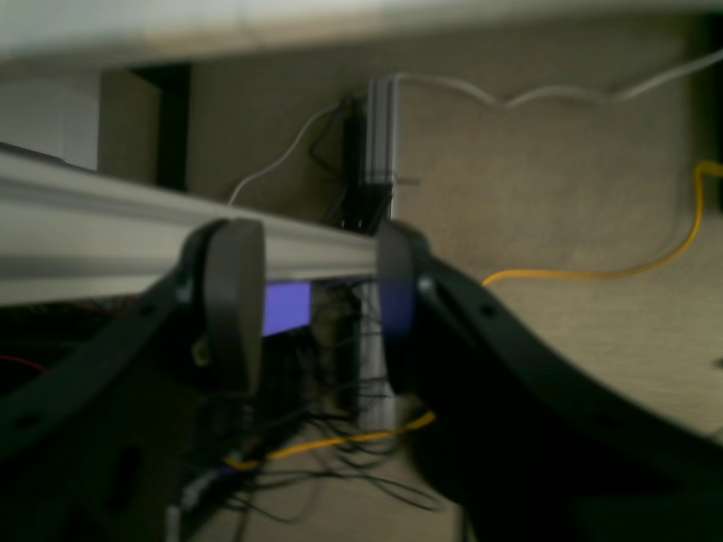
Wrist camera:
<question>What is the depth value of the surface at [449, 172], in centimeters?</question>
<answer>78.3 centimeters.</answer>
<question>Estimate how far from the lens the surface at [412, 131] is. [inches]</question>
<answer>31.5 inches.</answer>
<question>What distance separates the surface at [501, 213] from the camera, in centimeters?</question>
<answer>75.8 centimeters.</answer>
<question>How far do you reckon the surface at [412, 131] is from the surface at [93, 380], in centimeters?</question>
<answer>80.6 centimeters.</answer>
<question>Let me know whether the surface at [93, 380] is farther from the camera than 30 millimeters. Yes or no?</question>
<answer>Yes.</answer>
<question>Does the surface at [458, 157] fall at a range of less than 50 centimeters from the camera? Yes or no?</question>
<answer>No.</answer>
